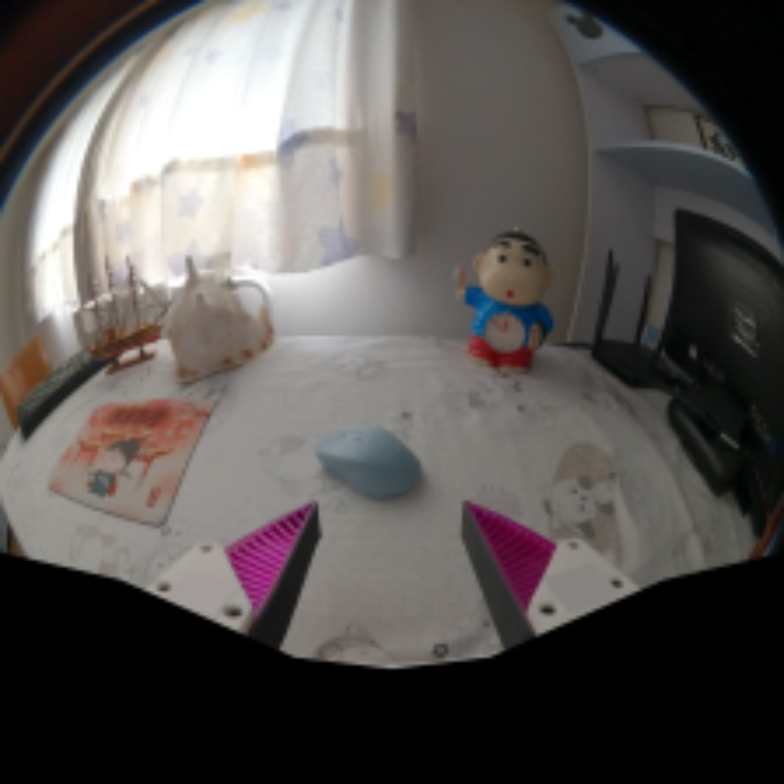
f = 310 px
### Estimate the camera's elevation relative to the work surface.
0.220 m

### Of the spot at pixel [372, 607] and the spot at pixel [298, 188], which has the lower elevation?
the spot at pixel [372, 607]

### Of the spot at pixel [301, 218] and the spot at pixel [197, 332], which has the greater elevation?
the spot at pixel [301, 218]

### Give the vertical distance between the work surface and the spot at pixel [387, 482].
0.018 m

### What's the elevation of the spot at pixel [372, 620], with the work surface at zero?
0.000 m

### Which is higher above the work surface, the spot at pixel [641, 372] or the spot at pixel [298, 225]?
the spot at pixel [298, 225]

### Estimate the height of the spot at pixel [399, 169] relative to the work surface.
0.326 m

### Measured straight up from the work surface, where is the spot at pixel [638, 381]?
0.018 m

